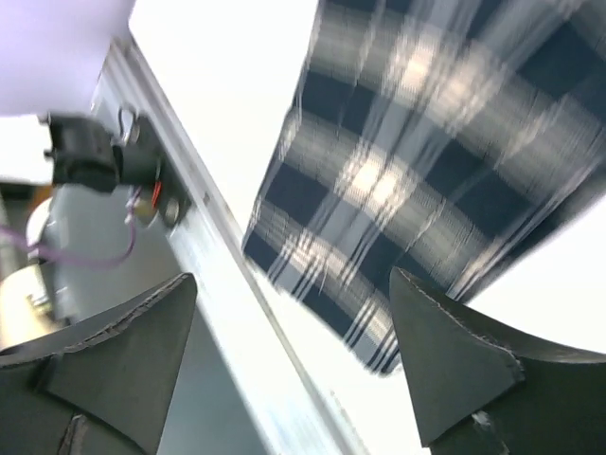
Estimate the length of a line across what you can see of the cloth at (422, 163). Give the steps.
Real span ~ 22.8 cm
Edges: (285, 119), (556, 207)
Span in the image = sqrt((556 - 285)**2 + (207 - 119)**2) = 285 px
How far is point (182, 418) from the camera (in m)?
0.52
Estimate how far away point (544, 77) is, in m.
0.23
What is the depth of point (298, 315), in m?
0.38
